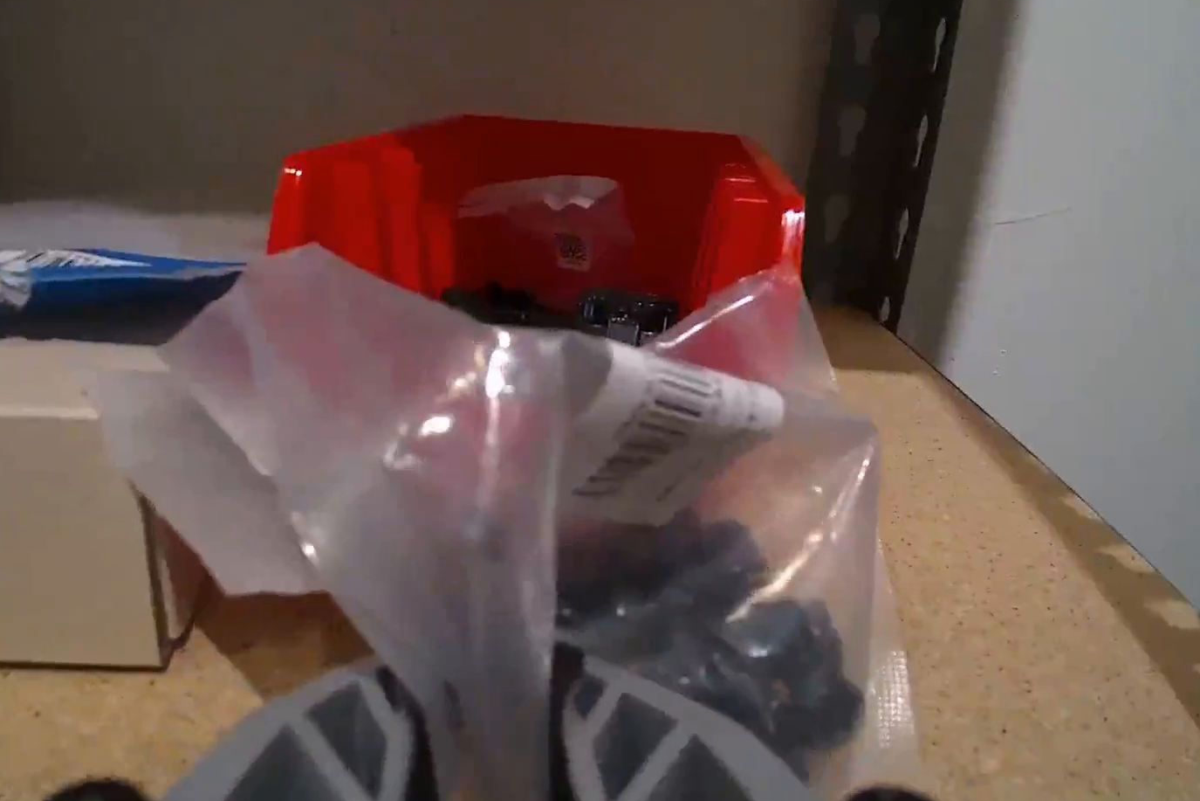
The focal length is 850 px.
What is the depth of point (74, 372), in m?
0.133
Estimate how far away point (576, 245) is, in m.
0.268
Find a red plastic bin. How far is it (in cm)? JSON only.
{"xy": [342, 207], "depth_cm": 18.7}
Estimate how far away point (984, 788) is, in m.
0.122
